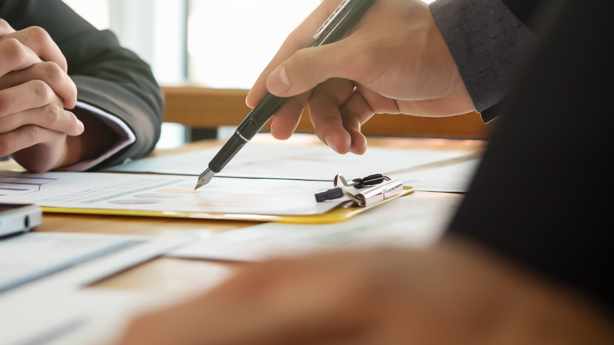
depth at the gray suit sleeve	739 mm
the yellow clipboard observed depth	583 mm
